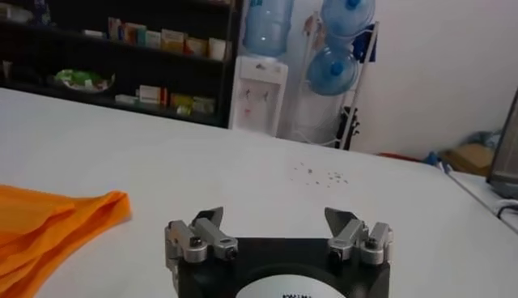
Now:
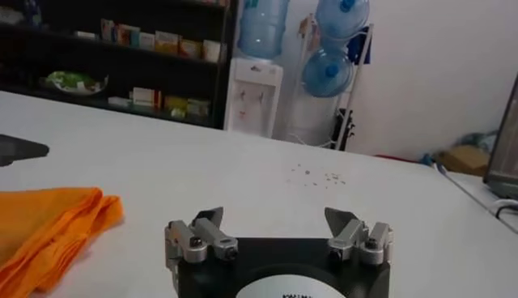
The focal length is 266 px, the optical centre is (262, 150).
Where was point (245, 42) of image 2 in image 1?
[250, 40]
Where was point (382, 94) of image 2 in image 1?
[387, 92]
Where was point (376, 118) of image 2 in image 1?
[381, 116]
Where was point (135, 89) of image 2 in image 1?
[142, 87]
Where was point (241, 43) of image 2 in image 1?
[246, 41]
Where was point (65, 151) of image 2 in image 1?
[75, 149]
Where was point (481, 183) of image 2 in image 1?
[484, 183]
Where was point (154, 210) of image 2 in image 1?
[161, 207]
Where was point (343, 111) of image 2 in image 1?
[348, 109]
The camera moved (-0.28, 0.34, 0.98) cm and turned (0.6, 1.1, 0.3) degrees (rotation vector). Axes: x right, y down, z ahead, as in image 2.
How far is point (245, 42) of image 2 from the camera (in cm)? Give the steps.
Match in image 1: (250, 40)
Lens distortion: small
Without the rotation = (250, 40) rotated by (-0.6, -1.1, -0.3) degrees = (244, 43)
Disparity in x = 244 - 245 = -1 px, too small to triangulate
Estimated depth ≈ 152.9 cm
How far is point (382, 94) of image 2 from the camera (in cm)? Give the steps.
Match in image 1: (387, 92)
Lens distortion: small
Without the rotation = (387, 92) rotated by (-0.6, -1.1, -0.3) degrees = (380, 95)
Disparity in x = 380 - 382 = -2 px, too small to triangulate
Estimated depth ≈ 189.0 cm
